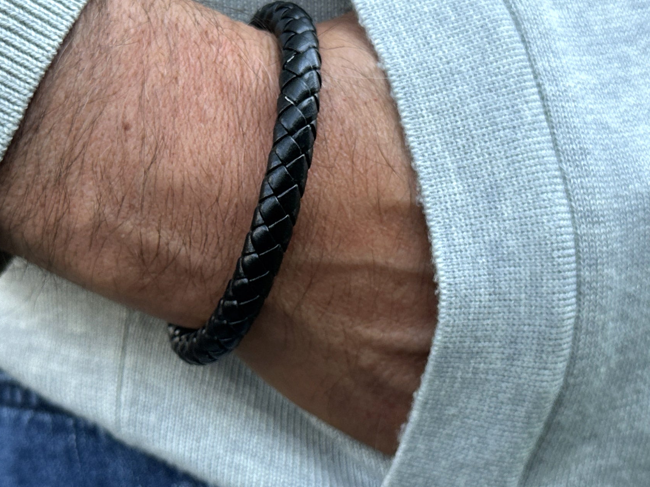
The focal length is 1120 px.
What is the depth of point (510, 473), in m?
0.241
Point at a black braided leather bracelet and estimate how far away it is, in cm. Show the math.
Position in the image: (270, 193)
Endpoints: (221, 356), (307, 14)
Apparent size = sqrt((307 - 221)^2 + (356 - 14)^2) = 353 px
True size: about 7.2 cm
Distance = focal length * true size / apparent size = 1120 * 7.2 / 353 = 22.8 cm
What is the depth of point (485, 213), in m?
0.225
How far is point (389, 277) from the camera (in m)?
0.236
